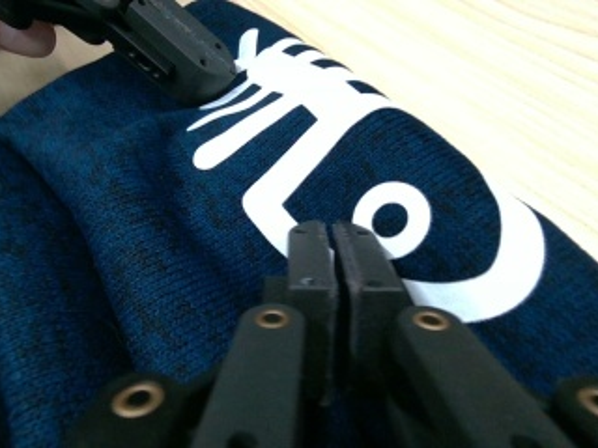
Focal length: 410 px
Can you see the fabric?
yes
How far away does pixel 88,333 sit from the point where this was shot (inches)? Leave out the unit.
3.6
